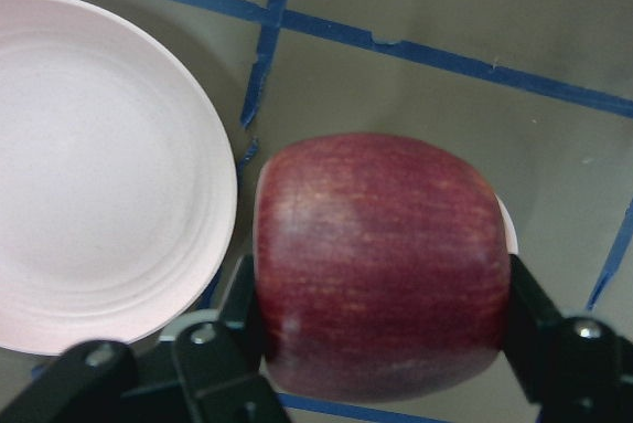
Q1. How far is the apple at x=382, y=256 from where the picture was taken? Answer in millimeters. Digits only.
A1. 120

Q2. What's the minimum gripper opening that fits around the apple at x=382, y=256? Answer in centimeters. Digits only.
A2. 6.5

